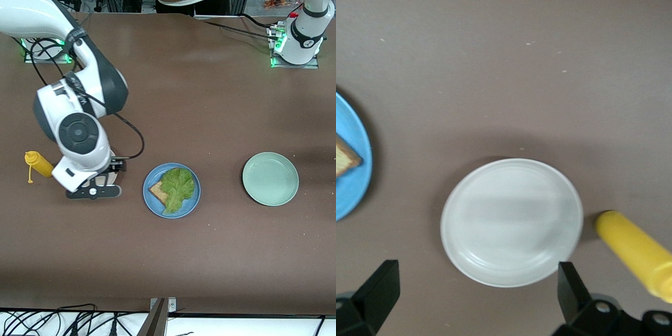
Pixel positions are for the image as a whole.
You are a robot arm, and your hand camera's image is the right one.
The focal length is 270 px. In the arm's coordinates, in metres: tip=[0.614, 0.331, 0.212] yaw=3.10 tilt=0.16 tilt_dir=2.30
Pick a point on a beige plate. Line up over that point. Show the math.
Beige plate: at (511, 221)
Spot straight below the gripper: (472, 179)
Gap right in the picture ≈ 0.055 m
Gap up in the picture ≈ -0.071 m
Picture right, in the arm's axes = (cos(yaw), sin(yaw)) = (cos(3.10), sin(3.10)) = (-0.999, 0.042)
Picture up, in the arm's axes = (-sin(yaw), cos(yaw)) = (-0.042, -0.999)
Move = gap right × picture right + gap up × picture up = 0.055 × (-0.999, 0.042) + (-0.071) × (-0.042, -0.999) = (-0.052, 0.073) m
New position = tip + move = (0.614, 0.331) + (-0.052, 0.073) = (0.562, 0.404) m
Length of the move = √((-0.052)² + 0.073²) = 0.090 m
Lined up before moving (within 0.02 m)? 0.090 ≥ 0.02, so no
